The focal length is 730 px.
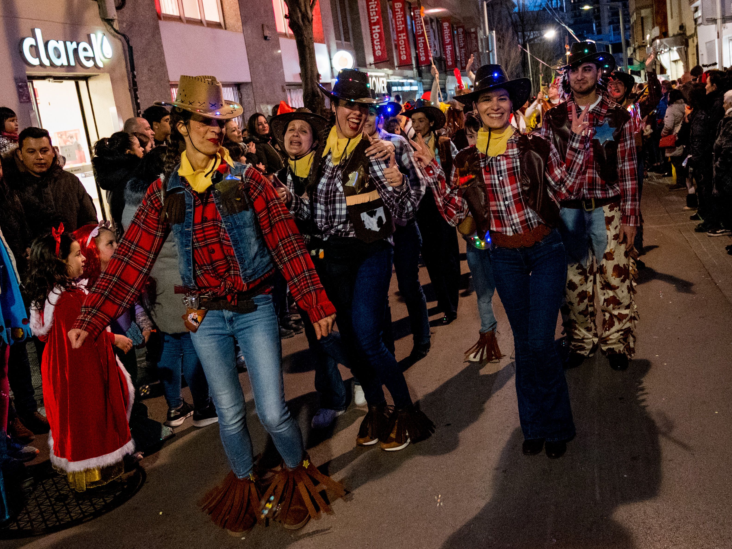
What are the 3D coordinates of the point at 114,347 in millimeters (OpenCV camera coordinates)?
(-1924, 559, 5596)

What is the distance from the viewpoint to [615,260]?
5415 millimetres

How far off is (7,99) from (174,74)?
4.71 meters

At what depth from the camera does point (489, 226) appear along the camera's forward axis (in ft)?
13.8

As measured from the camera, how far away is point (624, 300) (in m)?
5.49

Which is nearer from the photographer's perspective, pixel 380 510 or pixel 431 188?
pixel 380 510

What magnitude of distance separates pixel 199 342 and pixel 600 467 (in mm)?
2273

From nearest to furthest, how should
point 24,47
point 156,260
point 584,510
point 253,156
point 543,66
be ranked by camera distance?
point 584,510 < point 156,260 < point 253,156 < point 24,47 < point 543,66

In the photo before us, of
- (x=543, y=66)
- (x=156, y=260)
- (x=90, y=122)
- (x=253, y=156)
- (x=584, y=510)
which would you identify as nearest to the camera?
(x=584, y=510)

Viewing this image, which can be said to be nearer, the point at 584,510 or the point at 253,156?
the point at 584,510

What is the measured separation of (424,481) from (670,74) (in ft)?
144

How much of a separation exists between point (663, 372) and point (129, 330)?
388cm

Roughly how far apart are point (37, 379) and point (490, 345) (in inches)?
163

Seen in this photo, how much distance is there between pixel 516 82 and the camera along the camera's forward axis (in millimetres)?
4170

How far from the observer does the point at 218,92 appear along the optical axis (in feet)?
12.1

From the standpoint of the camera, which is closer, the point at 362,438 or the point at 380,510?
the point at 380,510

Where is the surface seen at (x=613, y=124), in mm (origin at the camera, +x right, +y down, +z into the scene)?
(1723, -1044, 5042)

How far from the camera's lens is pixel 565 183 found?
409 centimetres

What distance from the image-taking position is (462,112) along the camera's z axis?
9.26 m

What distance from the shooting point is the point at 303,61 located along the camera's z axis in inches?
564

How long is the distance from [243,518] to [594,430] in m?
2.16

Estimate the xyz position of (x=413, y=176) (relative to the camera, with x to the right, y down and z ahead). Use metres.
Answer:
(0.30, -0.60, 4.49)

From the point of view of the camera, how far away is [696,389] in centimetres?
485
